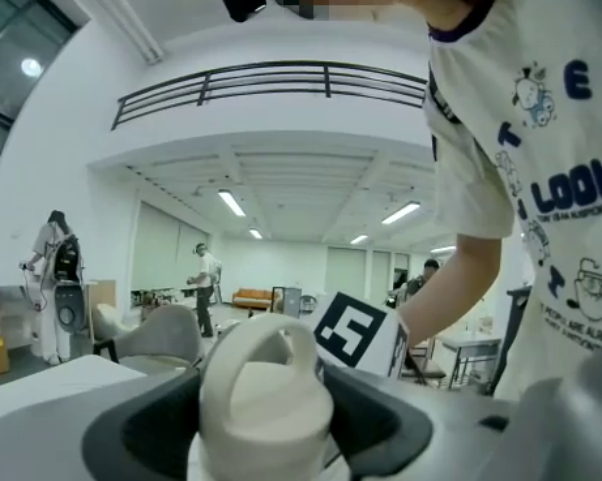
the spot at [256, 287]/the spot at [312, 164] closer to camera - The spot at [312, 164]
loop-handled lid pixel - [264, 421]
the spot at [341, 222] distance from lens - 4.81 m
